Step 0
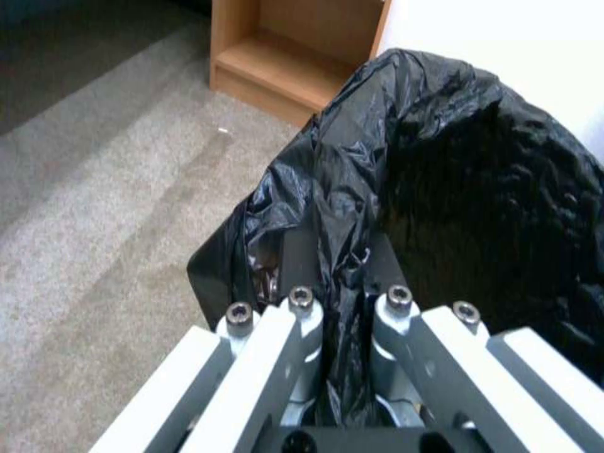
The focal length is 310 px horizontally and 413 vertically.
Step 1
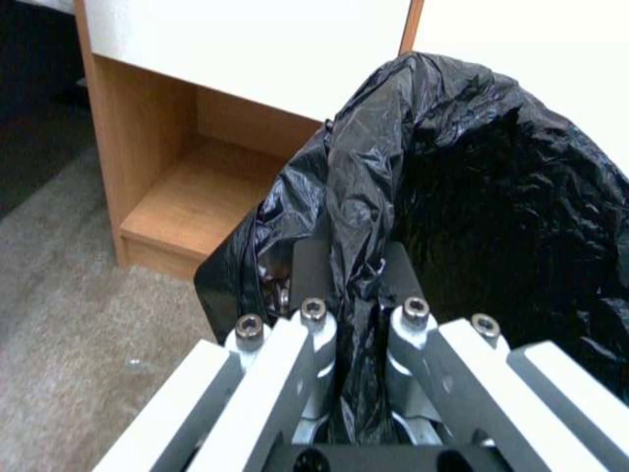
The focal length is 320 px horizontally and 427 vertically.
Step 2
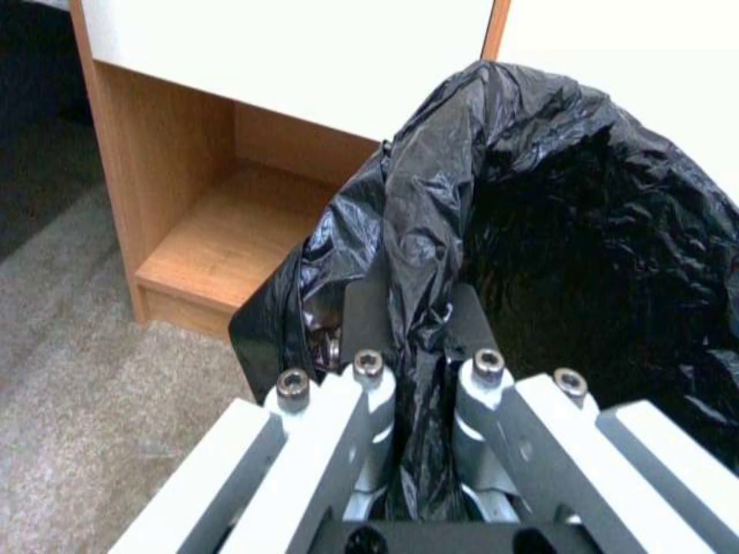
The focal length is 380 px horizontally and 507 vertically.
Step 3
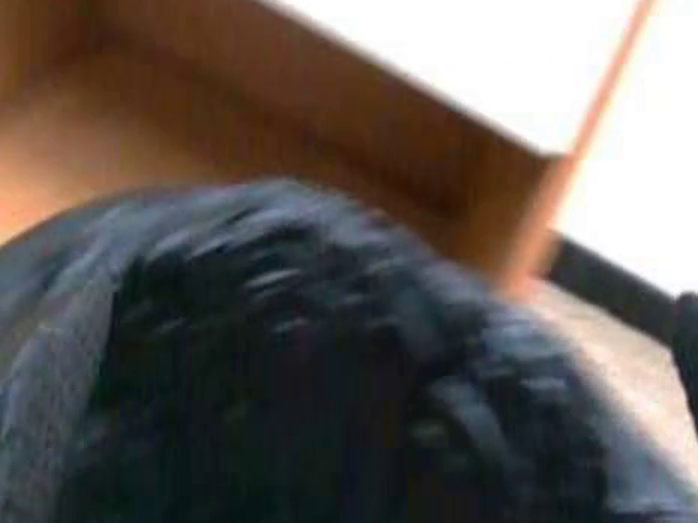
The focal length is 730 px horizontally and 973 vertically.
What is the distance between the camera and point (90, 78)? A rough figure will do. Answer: 643 mm or so.
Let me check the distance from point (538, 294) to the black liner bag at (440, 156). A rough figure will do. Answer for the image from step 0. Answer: Straight line: 112 mm.
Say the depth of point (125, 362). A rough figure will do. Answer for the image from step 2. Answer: Roughly 486 mm.
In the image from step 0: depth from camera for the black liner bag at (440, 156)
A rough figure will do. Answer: Approximately 170 mm.
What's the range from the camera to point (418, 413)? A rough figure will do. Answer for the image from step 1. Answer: Depth: 94 mm.
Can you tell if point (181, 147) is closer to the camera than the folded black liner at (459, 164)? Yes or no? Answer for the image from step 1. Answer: no
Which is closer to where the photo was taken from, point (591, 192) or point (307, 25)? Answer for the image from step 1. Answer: The nearer one is point (591, 192).
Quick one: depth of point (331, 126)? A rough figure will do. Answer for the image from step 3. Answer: The camera is 727 mm from point (331, 126).
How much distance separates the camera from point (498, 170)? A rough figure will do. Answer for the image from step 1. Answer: 178 mm from the camera.
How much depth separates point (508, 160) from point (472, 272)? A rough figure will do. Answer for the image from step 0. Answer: Point (472, 272) sits 40 mm further back.
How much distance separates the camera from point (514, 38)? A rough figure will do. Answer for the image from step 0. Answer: Depth: 920 mm.
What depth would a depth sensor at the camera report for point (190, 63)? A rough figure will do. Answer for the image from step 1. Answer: 379 mm or so.
